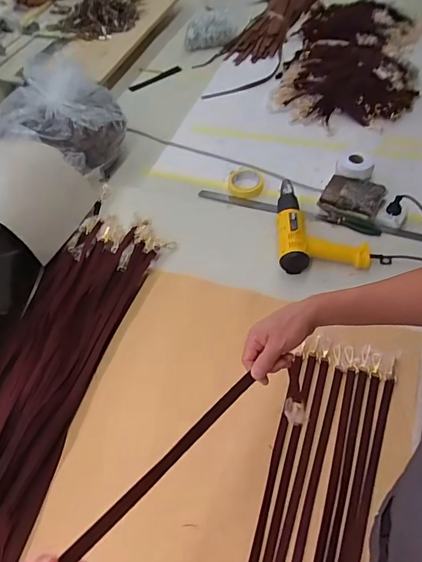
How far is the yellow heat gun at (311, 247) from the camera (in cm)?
104.0
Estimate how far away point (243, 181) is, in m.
1.200
